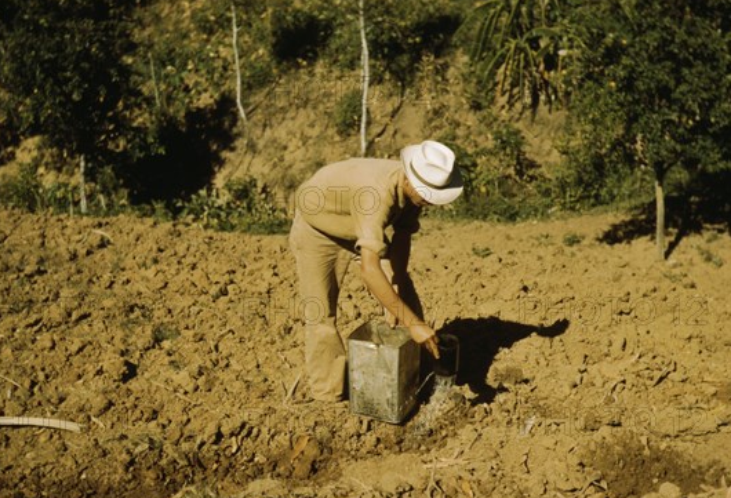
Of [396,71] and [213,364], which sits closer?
[213,364]

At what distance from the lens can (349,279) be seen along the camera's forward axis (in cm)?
651

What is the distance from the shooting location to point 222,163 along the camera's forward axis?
1090 centimetres

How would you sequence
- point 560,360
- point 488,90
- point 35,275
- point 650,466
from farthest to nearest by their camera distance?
point 488,90 → point 35,275 → point 560,360 → point 650,466

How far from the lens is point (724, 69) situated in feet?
19.5

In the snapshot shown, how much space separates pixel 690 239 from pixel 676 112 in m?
1.64

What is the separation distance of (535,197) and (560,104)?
1.77m

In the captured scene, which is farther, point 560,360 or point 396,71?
point 396,71

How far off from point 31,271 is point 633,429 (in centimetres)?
489

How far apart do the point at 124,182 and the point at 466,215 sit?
15.9ft

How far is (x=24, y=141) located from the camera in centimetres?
1206

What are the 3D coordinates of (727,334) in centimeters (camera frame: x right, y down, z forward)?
(264, 62, 546)

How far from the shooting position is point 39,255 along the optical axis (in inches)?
266

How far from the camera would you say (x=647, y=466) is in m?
4.22

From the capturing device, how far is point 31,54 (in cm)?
843

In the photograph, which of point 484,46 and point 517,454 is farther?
point 484,46

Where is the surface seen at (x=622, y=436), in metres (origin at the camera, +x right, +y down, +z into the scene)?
(1.50, 1.10, 4.39)

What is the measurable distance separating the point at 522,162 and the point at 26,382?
6432 mm

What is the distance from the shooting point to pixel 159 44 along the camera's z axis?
1276cm

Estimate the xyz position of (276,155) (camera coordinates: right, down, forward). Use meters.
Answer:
(-1.25, -1.32, 10.62)

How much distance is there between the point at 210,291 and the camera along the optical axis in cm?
617

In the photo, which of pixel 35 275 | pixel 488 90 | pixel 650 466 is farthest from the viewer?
pixel 488 90

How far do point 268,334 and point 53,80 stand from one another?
4.84 meters
